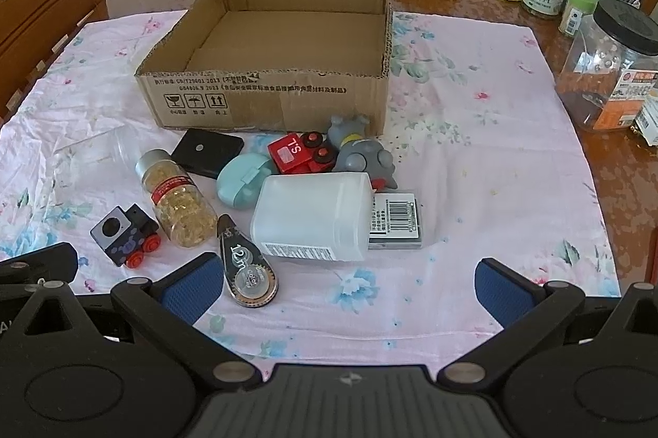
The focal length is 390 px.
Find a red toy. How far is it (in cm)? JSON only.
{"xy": [306, 152], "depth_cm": 34.5}
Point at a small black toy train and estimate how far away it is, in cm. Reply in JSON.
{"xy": [125, 235], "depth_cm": 27.0}
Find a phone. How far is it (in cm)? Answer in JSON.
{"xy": [201, 152], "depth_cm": 36.9}
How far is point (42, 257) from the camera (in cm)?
12.1
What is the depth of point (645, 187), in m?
0.359
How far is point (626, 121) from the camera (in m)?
0.399
